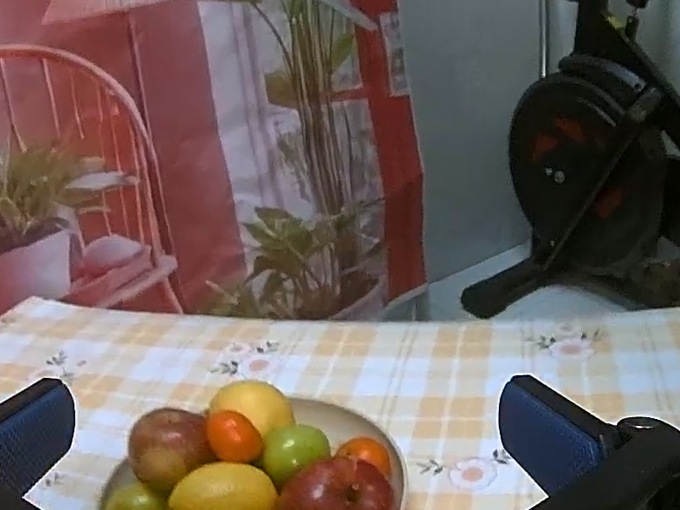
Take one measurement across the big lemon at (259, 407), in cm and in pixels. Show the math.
Physical size ≈ 5.5 cm
Edge pixels: (221, 389), (293, 423)
Apparent size = √((293 - 221)² + (423 - 389)²) = 80 px
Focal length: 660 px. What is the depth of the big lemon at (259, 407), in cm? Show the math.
Depth = focal length · physical size / apparent size = 660 · 5.5 / 80 = 45.4 cm
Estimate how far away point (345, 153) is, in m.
1.082
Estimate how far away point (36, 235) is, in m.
0.803
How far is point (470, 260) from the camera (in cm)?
172.9
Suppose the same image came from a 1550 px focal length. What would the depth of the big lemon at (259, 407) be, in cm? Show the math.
Depth = focal length · physical size / apparent size = 1550 · 5.5 / 80 = 106.6 cm
